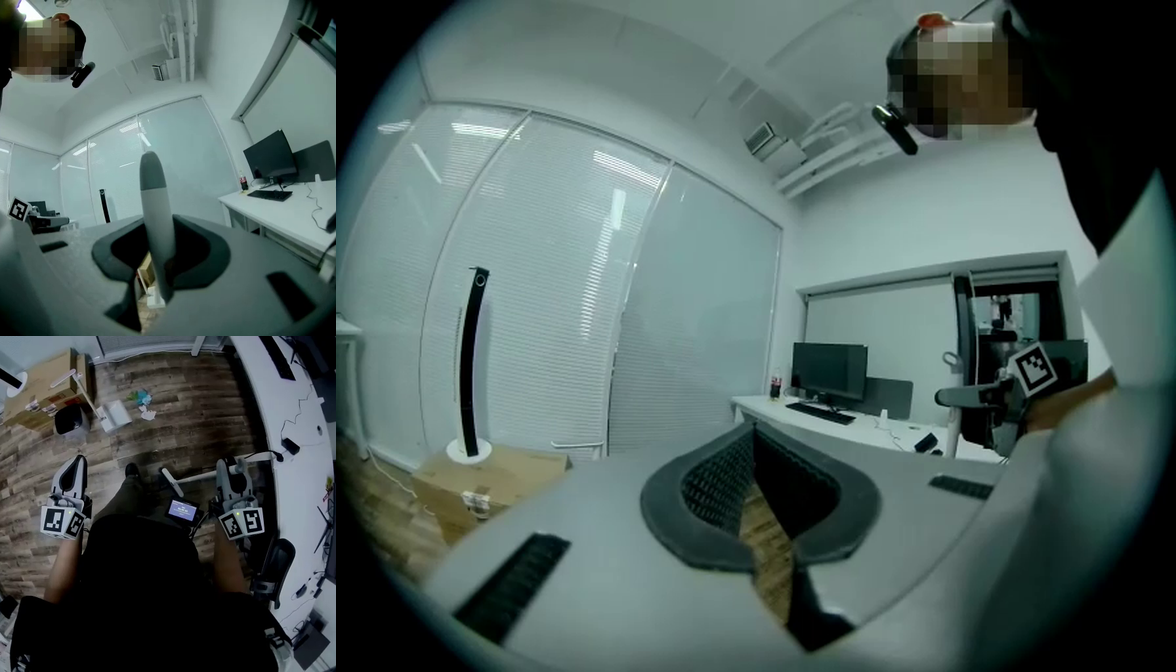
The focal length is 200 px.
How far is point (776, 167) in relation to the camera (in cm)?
172.2

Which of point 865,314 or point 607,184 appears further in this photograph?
point 865,314

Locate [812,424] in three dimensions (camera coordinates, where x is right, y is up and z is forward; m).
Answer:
(0.304, -0.483, 0.947)

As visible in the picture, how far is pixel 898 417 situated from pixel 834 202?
6.519 ft

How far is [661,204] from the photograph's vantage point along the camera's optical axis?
1095 mm

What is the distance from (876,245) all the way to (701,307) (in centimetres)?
143.6

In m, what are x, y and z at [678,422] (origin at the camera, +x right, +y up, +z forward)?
(-0.489, -0.589, 1.175)

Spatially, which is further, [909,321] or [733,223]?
[733,223]

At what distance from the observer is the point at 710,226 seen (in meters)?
1.332

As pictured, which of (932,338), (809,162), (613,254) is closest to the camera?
(613,254)

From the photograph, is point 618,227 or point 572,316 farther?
point 618,227

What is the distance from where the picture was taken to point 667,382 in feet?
3.730

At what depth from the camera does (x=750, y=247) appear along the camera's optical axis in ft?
5.148

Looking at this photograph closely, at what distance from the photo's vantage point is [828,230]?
5.677ft

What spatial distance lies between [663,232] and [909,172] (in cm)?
204.5

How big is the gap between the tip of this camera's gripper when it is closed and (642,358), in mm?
1146

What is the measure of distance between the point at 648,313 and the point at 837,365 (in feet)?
4.122

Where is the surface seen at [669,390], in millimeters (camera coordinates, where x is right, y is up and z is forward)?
(-523, -366, 1146)

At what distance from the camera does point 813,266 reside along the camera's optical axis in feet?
5.908

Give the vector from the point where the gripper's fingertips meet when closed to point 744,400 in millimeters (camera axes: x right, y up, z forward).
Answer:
(-75, -435, 1233)

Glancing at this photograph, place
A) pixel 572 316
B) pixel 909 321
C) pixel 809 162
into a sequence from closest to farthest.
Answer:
1. pixel 572 316
2. pixel 909 321
3. pixel 809 162

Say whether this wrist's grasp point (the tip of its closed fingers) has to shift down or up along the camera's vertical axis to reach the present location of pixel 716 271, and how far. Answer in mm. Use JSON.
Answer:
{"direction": "up", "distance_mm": 488}

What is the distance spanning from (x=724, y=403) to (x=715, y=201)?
60.53 inches

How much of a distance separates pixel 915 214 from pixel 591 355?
7.671 ft

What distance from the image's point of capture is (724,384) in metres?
1.397

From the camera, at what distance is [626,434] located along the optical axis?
962mm

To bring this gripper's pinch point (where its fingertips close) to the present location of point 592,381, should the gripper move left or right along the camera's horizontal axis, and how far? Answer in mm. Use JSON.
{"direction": "left", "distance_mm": 867}
